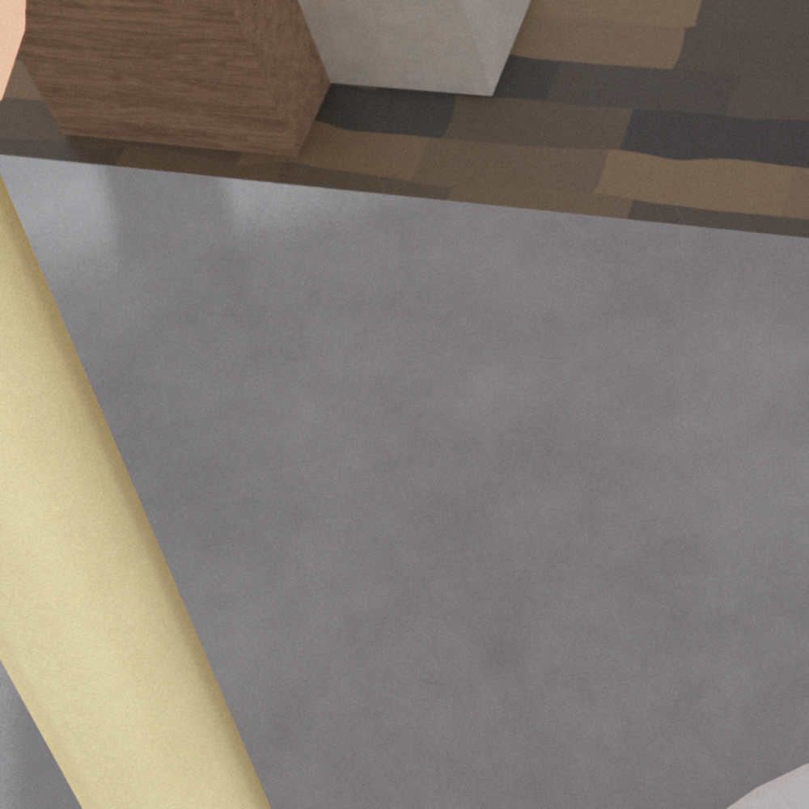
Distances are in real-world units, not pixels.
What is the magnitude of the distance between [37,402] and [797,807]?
40.1 centimetres

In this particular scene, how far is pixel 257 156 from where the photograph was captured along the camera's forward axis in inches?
87.42

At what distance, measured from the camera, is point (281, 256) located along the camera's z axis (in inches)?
36.18

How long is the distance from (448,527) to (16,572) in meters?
0.427

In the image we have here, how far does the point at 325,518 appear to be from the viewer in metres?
0.832

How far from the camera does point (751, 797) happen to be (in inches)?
27.41

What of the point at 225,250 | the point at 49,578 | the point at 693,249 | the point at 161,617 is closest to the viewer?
the point at 49,578

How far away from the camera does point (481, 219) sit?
90.2 cm

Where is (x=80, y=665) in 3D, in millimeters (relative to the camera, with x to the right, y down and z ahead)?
(-66, 53, 420)

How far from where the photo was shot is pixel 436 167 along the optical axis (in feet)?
7.038

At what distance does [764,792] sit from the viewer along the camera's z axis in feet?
2.283

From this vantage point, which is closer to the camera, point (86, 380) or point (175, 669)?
point (86, 380)

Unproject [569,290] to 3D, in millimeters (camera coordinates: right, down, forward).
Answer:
(69, -48, 867)

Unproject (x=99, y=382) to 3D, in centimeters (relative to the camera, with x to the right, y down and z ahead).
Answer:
(-13.4, -1.0, 90.4)

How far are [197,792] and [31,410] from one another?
12.7 cm

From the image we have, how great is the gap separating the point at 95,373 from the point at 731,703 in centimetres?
32.7

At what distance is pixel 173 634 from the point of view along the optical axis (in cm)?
43.6

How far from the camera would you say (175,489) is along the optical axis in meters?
0.859

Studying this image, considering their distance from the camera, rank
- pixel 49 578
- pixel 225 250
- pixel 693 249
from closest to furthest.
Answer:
1. pixel 49 578
2. pixel 693 249
3. pixel 225 250

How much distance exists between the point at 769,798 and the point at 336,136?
158.2cm

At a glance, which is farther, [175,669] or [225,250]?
[225,250]
